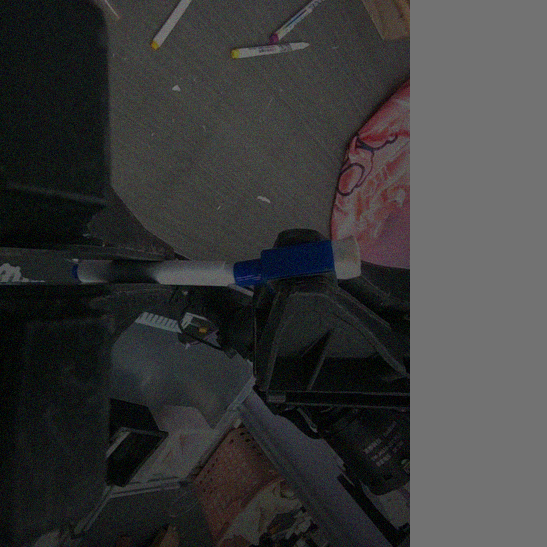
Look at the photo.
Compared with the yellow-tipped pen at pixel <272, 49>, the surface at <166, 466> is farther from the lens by 310 mm.
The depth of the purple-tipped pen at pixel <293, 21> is 441 mm.
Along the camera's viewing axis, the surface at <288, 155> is 556 mm out.
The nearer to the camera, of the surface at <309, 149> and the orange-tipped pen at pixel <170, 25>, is the orange-tipped pen at pixel <170, 25>.
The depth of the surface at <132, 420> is 594 mm.
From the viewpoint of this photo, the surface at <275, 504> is 834 mm away.
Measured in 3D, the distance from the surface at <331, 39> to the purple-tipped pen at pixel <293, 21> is 88 mm.
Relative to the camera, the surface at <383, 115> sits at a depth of 590 mm.
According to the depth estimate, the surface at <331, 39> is 492 mm from the camera.
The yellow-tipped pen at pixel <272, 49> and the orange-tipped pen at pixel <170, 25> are 149 mm apart.
